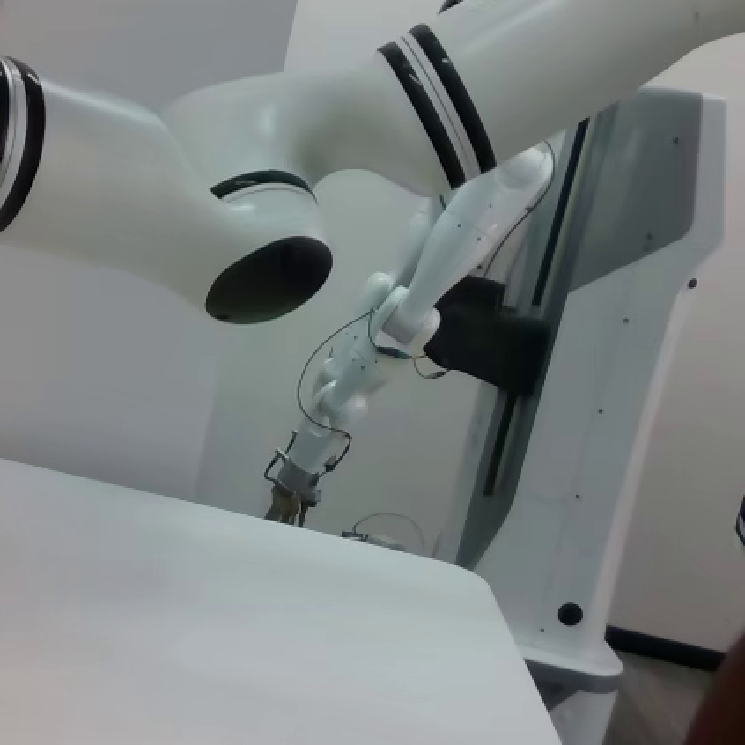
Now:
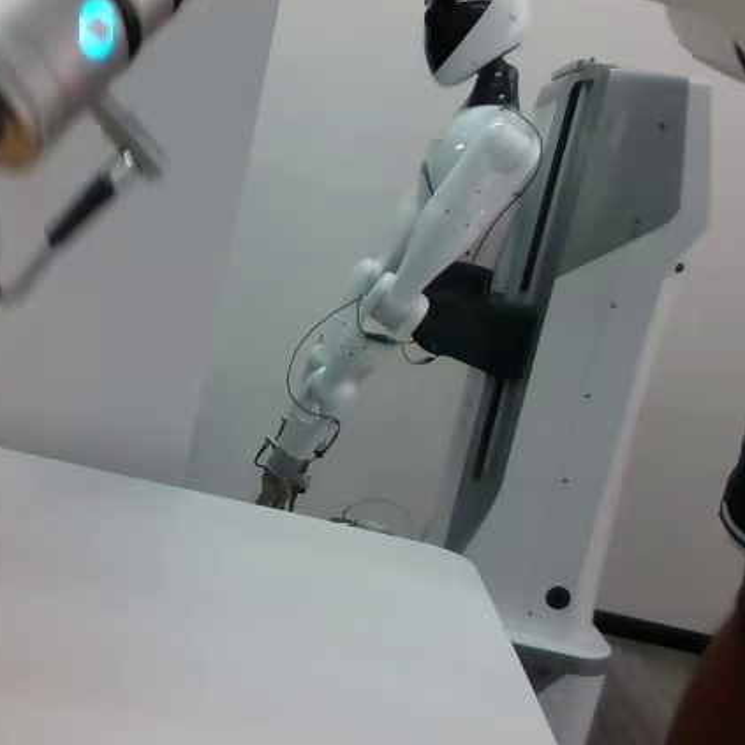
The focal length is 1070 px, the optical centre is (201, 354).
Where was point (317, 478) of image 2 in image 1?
[327, 493]
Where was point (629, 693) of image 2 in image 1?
[642, 710]
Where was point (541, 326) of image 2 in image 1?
[553, 341]
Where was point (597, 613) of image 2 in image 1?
[610, 630]
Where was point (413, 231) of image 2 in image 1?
[424, 245]
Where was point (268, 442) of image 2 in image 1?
[278, 456]
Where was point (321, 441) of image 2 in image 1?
[331, 454]
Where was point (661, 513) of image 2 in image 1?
[674, 529]
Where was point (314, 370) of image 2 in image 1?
[325, 384]
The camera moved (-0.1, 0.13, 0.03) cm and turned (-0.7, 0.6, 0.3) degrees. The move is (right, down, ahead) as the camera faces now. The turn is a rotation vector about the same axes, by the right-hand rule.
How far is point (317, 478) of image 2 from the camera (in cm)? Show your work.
In image 1: (327, 493)
Lens distortion: small
Corrected for the turn = (327, 493) rotated by (0.7, -0.6, -0.3) degrees = (316, 479)
Shift in x = 316 - 317 = -1 px, too small to triangulate
Depth ≈ 269.7 cm
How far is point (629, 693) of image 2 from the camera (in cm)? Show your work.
In image 1: (642, 710)
Lens distortion: small
Corrected for the turn = (642, 710) rotated by (0.7, -0.6, -0.3) degrees = (629, 692)
Shift in y = 692 - 693 = -1 px, too small to triangulate
Depth ≈ 265.5 cm
